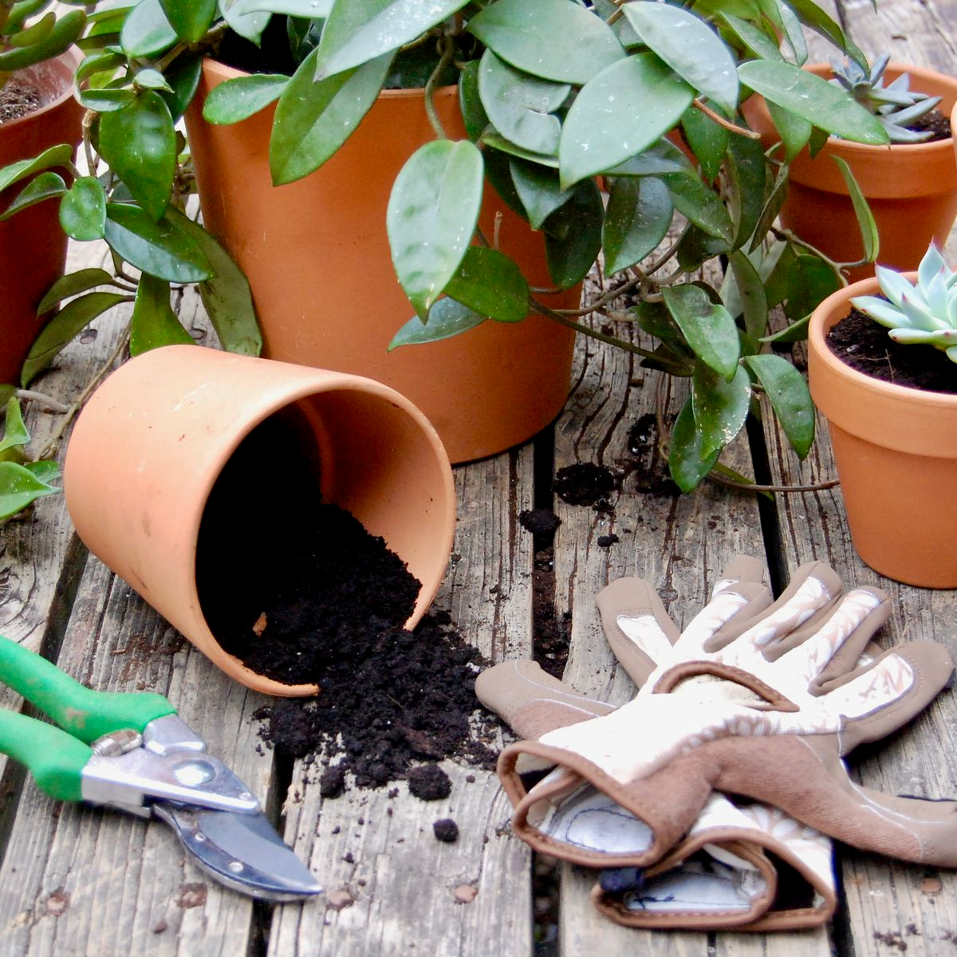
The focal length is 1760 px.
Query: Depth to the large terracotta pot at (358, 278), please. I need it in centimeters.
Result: 115.6 cm.
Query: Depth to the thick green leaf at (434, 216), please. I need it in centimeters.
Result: 99.8 cm.
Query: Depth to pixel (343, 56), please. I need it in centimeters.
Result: 99.6 cm.
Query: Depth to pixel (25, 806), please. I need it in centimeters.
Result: 98.8 cm.
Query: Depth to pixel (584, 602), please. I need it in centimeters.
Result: 113.7 cm.
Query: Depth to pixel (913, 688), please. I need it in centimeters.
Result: 103.8 cm.
